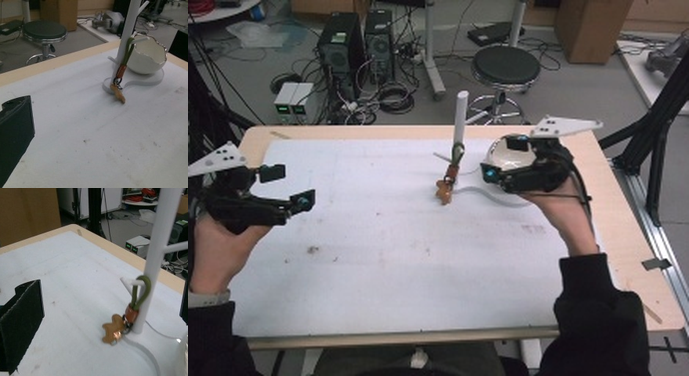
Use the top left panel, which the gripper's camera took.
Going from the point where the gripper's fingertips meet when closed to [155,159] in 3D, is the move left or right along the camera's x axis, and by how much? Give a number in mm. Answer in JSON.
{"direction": "right", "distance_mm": 108}

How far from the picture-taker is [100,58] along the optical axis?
1.984ft

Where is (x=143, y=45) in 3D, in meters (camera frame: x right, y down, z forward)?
(0.157, -0.155, 0.534)

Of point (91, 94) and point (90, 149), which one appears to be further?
point (91, 94)

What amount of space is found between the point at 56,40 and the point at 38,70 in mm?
749

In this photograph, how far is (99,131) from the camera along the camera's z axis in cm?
35.9

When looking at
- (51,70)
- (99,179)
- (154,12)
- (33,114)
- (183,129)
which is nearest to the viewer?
(99,179)

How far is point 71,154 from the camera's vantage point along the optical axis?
1.019ft

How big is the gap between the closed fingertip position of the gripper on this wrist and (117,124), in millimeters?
277

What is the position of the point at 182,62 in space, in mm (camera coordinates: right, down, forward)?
(363, -131, 694)

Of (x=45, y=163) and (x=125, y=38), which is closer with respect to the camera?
(x=45, y=163)

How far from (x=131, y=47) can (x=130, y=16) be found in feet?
0.220

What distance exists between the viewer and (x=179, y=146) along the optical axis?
355 mm

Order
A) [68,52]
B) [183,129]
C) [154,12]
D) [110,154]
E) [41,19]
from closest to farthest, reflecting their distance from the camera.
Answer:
[110,154], [183,129], [68,52], [41,19], [154,12]

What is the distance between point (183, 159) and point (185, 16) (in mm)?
4687

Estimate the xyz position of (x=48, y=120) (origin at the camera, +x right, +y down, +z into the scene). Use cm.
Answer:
(-9.5, 5.7, 36.2)

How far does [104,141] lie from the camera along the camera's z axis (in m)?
0.341

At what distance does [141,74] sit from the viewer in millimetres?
524

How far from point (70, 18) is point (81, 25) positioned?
0.272m

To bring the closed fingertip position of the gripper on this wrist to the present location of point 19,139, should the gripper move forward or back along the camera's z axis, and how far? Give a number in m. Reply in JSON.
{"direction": "back", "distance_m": 0.042}

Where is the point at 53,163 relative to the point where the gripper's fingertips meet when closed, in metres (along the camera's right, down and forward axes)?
(-0.080, 0.113, 0.179)

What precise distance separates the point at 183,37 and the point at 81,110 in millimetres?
2098

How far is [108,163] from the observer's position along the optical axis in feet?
1.007

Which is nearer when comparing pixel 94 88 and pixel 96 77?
pixel 94 88

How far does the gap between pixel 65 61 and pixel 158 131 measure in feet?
1.162

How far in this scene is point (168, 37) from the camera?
292.7cm

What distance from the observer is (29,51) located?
183.5cm
